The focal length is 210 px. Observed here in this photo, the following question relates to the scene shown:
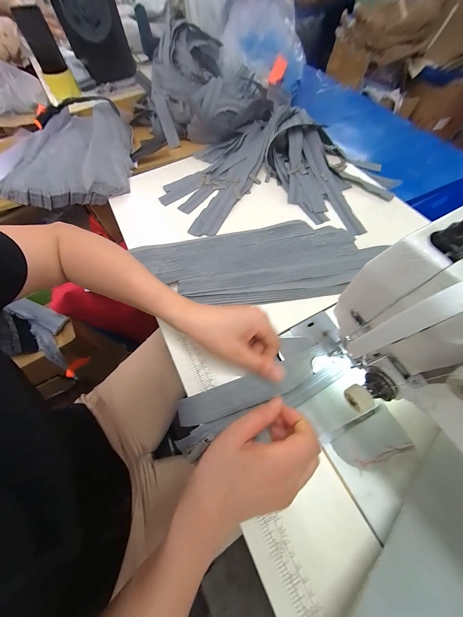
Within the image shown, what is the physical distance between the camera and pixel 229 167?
48.2 cm

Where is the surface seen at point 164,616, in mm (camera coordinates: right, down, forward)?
(-59, 269, 185)

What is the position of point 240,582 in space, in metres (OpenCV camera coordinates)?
(0.031, 0.906, 0.699)

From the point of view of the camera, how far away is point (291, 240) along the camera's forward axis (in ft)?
1.205

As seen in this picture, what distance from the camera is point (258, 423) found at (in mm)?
216

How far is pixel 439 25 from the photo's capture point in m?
1.401

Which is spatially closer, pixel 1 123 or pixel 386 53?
pixel 1 123

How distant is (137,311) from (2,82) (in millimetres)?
791

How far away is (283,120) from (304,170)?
14.7 centimetres

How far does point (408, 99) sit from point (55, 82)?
207.7cm

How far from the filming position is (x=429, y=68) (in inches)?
54.61

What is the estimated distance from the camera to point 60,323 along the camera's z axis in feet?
1.812

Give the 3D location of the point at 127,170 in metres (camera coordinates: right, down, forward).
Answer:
(-0.237, -0.315, 0.483)

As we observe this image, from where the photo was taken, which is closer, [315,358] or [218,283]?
[315,358]

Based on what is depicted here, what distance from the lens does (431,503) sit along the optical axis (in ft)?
0.710

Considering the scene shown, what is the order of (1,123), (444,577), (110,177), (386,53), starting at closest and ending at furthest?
(444,577) < (110,177) < (1,123) < (386,53)

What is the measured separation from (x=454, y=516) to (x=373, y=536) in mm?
79

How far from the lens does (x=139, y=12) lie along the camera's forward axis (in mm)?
814

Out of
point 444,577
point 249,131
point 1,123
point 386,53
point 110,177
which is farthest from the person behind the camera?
point 386,53

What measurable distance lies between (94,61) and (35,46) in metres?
0.143

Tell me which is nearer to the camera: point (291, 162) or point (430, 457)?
point (430, 457)

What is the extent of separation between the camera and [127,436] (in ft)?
1.389

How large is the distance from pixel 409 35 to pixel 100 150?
2.146 metres
